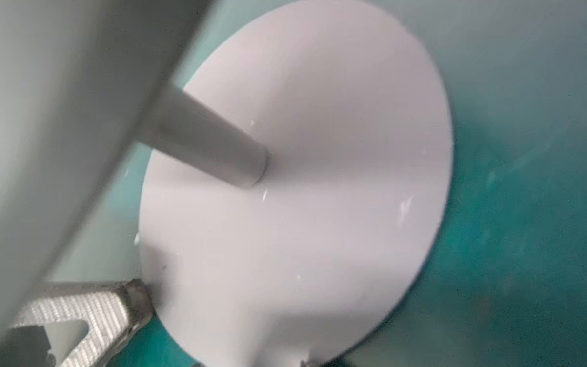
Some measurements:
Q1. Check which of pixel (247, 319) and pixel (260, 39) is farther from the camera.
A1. Pixel (260, 39).

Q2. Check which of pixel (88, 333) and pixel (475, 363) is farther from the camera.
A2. Pixel (88, 333).

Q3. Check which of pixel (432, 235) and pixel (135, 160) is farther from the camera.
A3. Pixel (135, 160).

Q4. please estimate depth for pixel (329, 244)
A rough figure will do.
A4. 10 cm.

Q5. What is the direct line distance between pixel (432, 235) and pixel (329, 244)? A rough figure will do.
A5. 3 cm.

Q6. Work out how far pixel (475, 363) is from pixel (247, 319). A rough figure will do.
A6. 6 cm.

